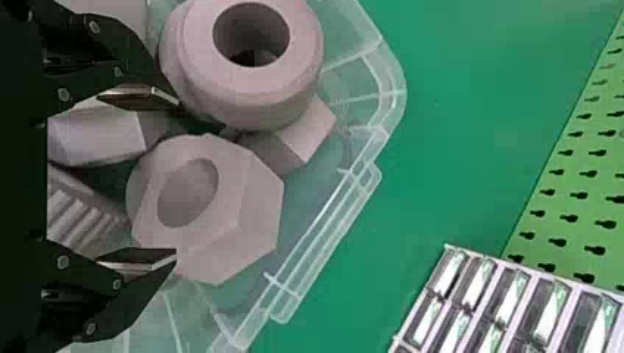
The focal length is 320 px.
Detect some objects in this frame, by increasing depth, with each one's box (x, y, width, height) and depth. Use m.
gray plastic block: [47, 165, 81, 91], 0.178 m
gray hexagonal nut: [47, 99, 122, 67], 0.194 m
gray hexagonal nut: [127, 135, 157, 150], 0.231 m
gray hexagonal nut: [238, 96, 99, 79], 0.259 m
clear plastic bin: [71, 0, 335, 353], 0.263 m
gray plastic block: [159, 0, 165, 131], 0.265 m
green perforated panel: [505, 13, 119, 280], 0.538 m

